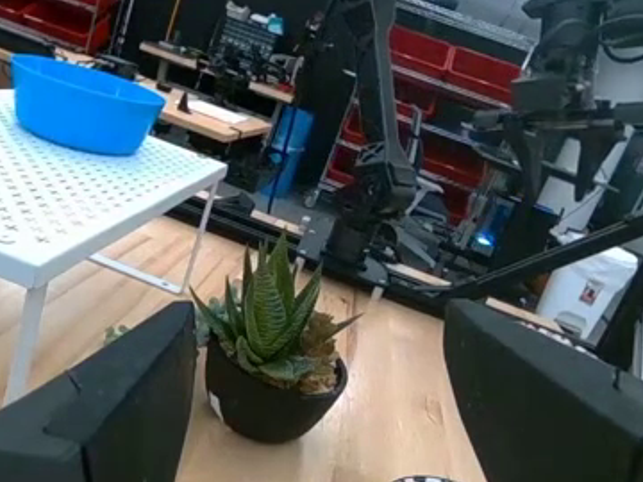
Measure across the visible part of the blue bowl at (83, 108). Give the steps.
True size ~ 10.0 cm
Edge pixels: (15, 91), (150, 127)
Size in the image = sqrt((150 - 15)**2 + (127 - 91)**2) = 140 px
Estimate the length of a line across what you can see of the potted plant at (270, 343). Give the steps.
True size ~ 10.8 cm
Edge pixels: (226, 285), (324, 415)
Size in the image = sqrt((324 - 226)**2 + (415 - 285)**2) = 163 px
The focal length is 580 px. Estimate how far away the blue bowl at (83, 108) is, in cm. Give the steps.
Distance from the camera = focal length * true size / size in the image = 580 * 10.0 / 140 = 41.4 cm
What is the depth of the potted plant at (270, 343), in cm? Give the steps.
Distance from the camera = focal length * true size / size in the image = 580 * 10.8 / 163 = 38.4 cm
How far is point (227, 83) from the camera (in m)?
3.300
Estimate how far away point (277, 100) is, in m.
3.385
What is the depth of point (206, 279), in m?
0.633
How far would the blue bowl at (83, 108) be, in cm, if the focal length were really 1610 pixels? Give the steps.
Distance from the camera = focal length * true size / size in the image = 1610 * 10.0 / 140 = 115.0 cm
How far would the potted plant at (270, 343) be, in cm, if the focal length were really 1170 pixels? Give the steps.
Distance from the camera = focal length * true size / size in the image = 1170 * 10.8 / 163 = 77.5 cm
